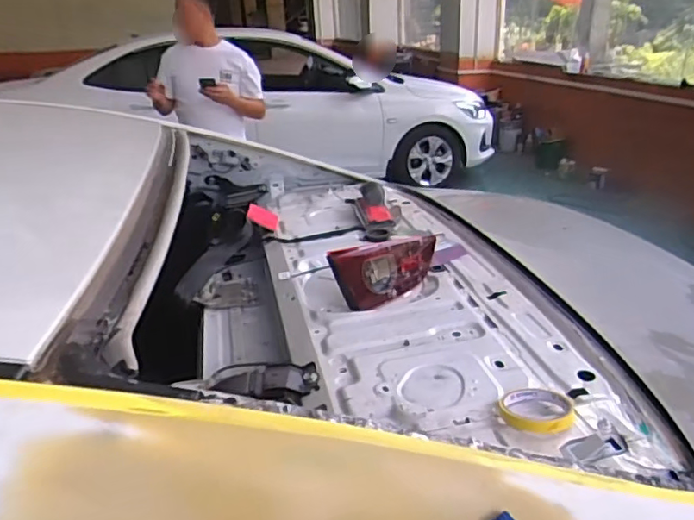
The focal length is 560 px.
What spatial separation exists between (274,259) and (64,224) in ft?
1.89

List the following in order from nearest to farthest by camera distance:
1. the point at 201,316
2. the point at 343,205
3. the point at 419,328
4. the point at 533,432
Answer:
the point at 533,432 < the point at 419,328 < the point at 201,316 < the point at 343,205

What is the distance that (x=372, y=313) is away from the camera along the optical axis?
3.039ft

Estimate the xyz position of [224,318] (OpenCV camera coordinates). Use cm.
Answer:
(-24.7, 12.0, 115.7)

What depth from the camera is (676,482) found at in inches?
22.02

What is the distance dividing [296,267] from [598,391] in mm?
608

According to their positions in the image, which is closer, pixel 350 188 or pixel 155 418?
pixel 155 418

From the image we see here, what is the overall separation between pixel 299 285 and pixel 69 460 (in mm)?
688

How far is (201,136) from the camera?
143.5 cm

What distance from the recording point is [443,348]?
0.81m

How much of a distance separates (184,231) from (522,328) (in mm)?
817

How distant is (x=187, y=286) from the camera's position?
121.5 cm

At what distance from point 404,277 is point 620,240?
1.467ft

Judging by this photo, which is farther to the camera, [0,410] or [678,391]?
[678,391]

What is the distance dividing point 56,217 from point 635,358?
0.78 meters

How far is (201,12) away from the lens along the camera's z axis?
2.67 m

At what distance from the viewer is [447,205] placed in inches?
52.94

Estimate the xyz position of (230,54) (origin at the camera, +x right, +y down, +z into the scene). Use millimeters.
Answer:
(-559, -993, 2774)

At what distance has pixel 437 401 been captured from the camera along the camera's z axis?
0.70m

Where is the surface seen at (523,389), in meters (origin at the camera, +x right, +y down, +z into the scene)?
(0.229, 0.168, 0.710)

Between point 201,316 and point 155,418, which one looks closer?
point 155,418

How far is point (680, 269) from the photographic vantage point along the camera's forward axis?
0.98 metres

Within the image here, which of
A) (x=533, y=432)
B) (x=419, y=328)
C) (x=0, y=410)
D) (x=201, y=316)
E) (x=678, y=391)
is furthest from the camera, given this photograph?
(x=201, y=316)
